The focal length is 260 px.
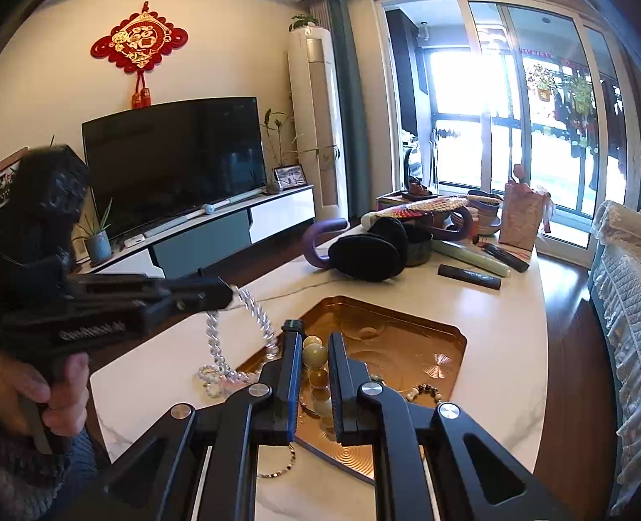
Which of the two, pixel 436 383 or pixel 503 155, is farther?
pixel 503 155

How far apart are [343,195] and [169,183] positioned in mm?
1304

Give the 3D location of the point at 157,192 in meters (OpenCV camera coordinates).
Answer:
(-0.847, -0.365, 1.110)

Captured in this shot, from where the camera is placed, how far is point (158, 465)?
4.0cm

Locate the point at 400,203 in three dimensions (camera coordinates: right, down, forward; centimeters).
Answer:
(27.7, -19.7, 84.0)

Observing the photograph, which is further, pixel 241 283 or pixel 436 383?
pixel 241 283

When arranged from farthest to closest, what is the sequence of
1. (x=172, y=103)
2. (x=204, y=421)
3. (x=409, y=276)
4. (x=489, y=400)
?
(x=172, y=103) > (x=409, y=276) > (x=489, y=400) > (x=204, y=421)

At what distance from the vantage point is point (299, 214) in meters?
1.753

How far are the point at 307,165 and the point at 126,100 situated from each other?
4.469 ft

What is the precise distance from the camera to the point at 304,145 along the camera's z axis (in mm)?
1779

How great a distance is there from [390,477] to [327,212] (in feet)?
6.457

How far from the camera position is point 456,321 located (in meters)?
0.374

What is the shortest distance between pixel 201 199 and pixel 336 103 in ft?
4.032

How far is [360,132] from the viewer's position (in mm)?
1975

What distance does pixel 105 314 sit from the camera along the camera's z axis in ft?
0.265

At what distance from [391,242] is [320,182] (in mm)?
1491

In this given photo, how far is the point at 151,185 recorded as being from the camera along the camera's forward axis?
107.3 centimetres

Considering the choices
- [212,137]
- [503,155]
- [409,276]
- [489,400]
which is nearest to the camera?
[489,400]

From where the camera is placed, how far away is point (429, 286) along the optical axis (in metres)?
0.477

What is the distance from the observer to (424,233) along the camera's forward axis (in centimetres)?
59.0

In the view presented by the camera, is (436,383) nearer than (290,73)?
Yes

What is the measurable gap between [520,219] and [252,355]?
768 millimetres

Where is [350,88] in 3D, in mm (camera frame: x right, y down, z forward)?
(258, -1445, 1786)
